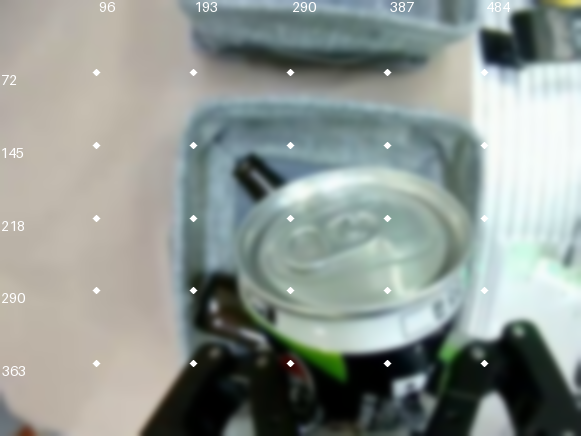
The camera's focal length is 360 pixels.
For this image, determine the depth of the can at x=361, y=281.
9.8 centimetres.
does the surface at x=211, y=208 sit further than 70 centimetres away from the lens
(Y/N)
N.
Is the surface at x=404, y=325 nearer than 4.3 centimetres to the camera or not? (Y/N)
N.
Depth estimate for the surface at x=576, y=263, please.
41.5 centimetres.
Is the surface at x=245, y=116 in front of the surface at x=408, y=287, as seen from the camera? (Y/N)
N.
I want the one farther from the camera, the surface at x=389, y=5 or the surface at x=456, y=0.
The surface at x=389, y=5.
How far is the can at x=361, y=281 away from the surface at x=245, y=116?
18.7 centimetres.
